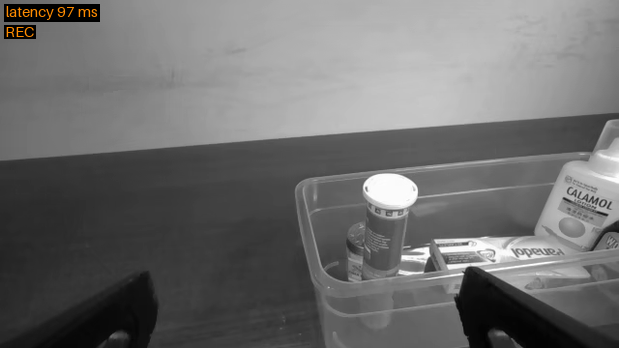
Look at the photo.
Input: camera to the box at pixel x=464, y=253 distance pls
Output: About 30 cm from the camera.
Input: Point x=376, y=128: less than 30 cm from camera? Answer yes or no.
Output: no
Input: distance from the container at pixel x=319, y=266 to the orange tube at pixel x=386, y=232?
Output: Best guess: 5 cm.
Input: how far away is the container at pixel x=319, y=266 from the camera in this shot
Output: Looks like 21 cm.
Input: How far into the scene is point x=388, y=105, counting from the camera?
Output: I'd say 64 cm.
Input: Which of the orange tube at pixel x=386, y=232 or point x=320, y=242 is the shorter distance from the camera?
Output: The orange tube at pixel x=386, y=232 is the nearer one.
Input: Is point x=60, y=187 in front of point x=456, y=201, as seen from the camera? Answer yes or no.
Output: no
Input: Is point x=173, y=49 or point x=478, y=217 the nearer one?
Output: That's point x=478, y=217.
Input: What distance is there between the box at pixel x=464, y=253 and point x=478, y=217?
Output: roughly 6 cm
